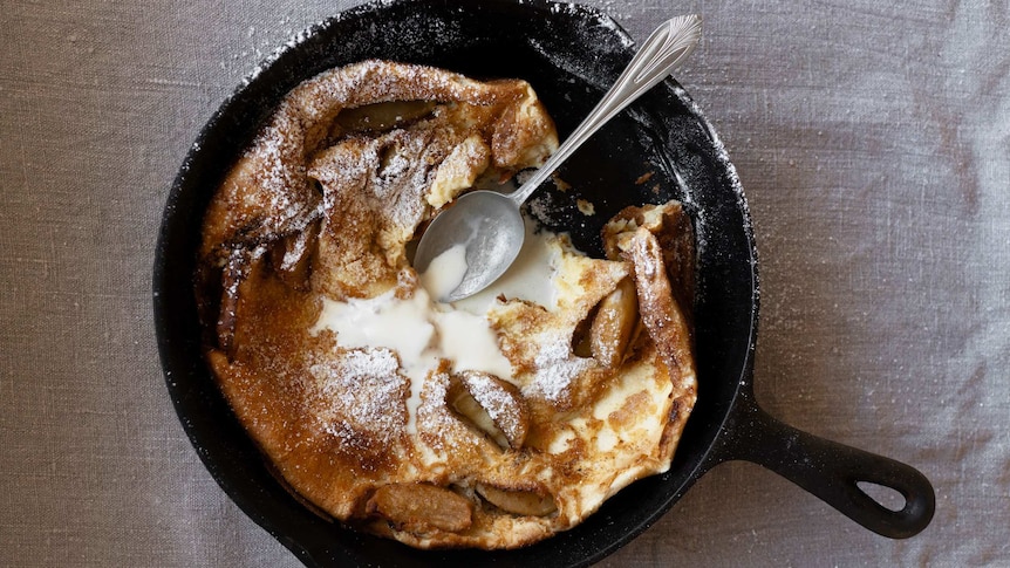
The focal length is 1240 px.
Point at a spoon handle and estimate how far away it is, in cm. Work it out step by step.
Position in the image: (626, 89)
Endpoints: (516, 202), (698, 16)
Apparent size = √((698 − 516)² + (202 − 16)²) = 260 px
True size ≈ 11.5 cm
Distance = focal length × true size ÷ apparent size = 1240 × 11.5 ÷ 260 = 54.8 cm
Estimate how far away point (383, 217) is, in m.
0.557
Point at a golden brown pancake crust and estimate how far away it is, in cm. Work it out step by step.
Position in the image: (461, 423)
Endpoints: (243, 156), (626, 483)
Apparent size = √((626 − 243)² + (483 − 156)²) = 504 px
True size ≈ 22.5 cm
Distance = focal length × true size ÷ apparent size = 1240 × 22.5 ÷ 504 = 55.4 cm
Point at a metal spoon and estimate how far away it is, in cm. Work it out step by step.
Position in the image: (500, 212)
Endpoints: (439, 299), (700, 18)
Apparent size = √((700 − 439)² + (299 − 18)²) = 384 px
True size ≈ 17.7 cm
Distance = focal length × true size ÷ apparent size = 1240 × 17.7 ÷ 384 = 57.2 cm
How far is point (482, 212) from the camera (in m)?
0.574
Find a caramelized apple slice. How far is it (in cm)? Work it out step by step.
Position in the image: (421, 507)
Endpoints: (368, 500), (472, 514)
Apparent size = √((472 − 368)² + (514 − 500)²) = 105 px
True size ≈ 4.6 cm
Distance = focal length × true size ÷ apparent size = 1240 × 4.6 ÷ 105 = 54.3 cm
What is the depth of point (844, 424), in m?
0.623
